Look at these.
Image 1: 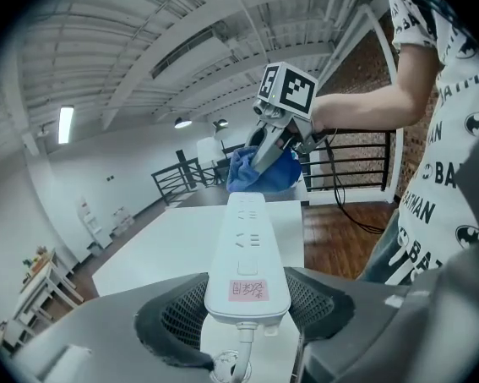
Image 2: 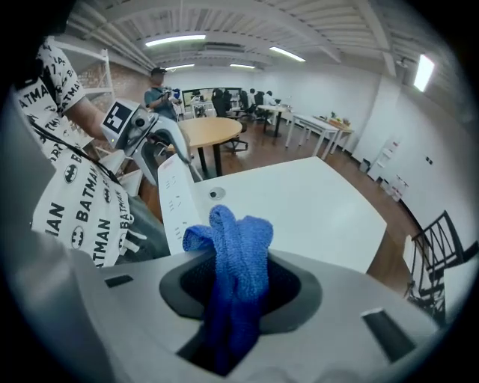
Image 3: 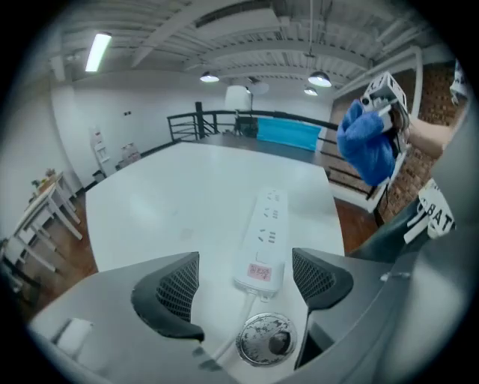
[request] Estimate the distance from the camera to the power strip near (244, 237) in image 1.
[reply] Close to 0.128m.
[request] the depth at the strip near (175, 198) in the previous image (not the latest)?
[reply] Its depth is about 0.144m.
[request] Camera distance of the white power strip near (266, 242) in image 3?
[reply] It's roughly 0.149m from the lens.
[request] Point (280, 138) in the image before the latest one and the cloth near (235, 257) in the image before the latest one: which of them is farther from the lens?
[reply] Point (280, 138) in the image before the latest one, it's more distant.
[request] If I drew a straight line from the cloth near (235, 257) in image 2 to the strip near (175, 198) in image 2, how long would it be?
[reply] Close to 0.121m.
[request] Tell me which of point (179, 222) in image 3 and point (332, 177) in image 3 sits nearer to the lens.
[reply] Point (179, 222) in image 3 sits closer.
